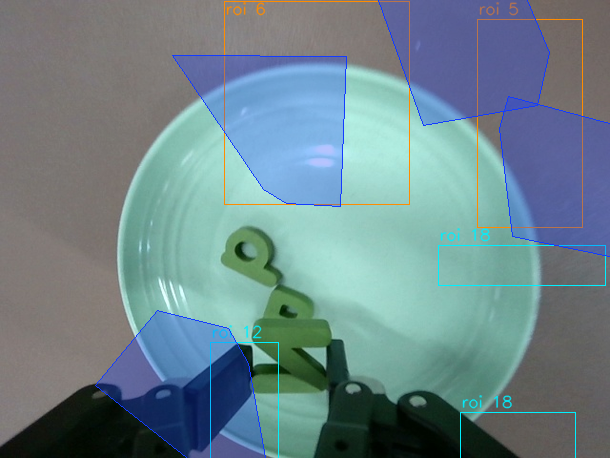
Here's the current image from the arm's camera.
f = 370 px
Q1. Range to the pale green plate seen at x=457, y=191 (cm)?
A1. Depth: 16.5 centimetres.

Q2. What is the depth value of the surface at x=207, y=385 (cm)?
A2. Roughly 11.7 centimetres from the viewpoint.

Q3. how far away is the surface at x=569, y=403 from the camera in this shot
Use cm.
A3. Roughly 19.3 centimetres.

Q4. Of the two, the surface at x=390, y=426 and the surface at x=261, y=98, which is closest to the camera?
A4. The surface at x=390, y=426 is closer to the camera.

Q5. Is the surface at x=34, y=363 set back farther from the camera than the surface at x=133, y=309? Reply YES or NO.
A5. YES.

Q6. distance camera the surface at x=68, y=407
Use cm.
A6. It's about 10.3 centimetres away.

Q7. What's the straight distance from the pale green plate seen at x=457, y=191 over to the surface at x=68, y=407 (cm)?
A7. About 16.3 centimetres.

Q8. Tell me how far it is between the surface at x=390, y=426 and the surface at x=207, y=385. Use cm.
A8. It's about 5.7 centimetres.

